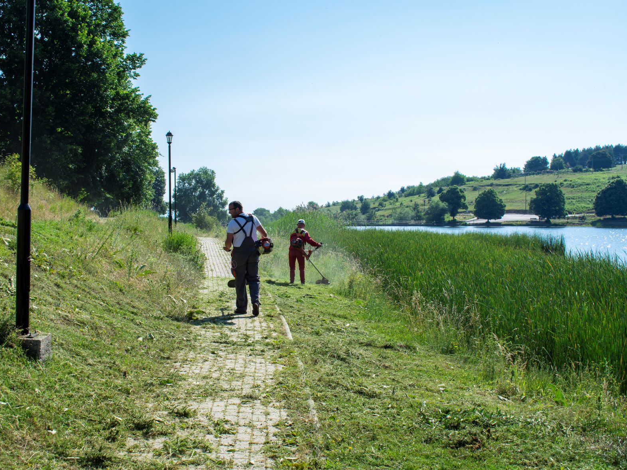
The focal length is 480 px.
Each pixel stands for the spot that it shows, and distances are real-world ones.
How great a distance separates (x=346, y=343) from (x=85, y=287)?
4.20 m

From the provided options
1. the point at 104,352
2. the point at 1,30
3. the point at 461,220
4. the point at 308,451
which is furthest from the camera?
the point at 461,220

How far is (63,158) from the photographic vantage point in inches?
916

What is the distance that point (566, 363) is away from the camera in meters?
7.26

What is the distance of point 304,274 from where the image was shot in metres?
15.2

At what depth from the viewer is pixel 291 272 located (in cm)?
1525

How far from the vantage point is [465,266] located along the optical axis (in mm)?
13855

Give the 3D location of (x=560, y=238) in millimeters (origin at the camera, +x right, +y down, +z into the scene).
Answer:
(14598, 204, 28408)

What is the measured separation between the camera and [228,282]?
32.6 ft

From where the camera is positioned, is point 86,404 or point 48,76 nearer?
point 86,404

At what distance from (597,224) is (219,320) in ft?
155

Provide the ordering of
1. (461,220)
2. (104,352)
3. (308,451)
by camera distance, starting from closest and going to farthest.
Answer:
(308,451)
(104,352)
(461,220)

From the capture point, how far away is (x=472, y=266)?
14022 millimetres

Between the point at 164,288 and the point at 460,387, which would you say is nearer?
the point at 460,387

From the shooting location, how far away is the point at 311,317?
9.80 meters

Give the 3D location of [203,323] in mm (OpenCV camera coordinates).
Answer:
(-1972, 1595, 8559)

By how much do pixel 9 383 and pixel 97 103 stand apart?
2527cm

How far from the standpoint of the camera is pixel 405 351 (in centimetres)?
769

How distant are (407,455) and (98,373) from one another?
3.21 metres

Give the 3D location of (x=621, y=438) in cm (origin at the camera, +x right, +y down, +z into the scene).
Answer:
(259, 172, 406)

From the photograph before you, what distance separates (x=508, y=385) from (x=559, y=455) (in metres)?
2.15

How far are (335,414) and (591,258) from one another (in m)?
13.5

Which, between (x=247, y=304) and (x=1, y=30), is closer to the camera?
(x=247, y=304)
